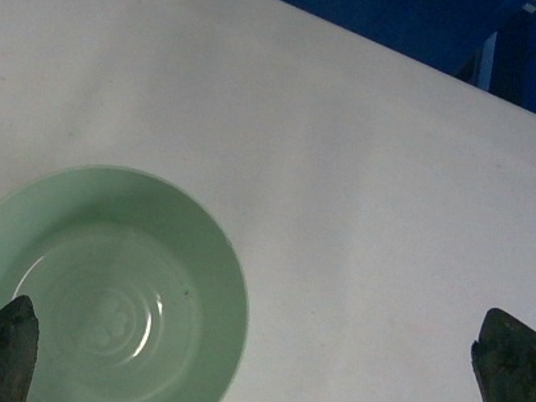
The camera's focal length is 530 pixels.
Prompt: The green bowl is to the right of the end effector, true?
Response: no

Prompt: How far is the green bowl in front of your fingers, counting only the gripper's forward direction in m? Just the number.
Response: 0.129

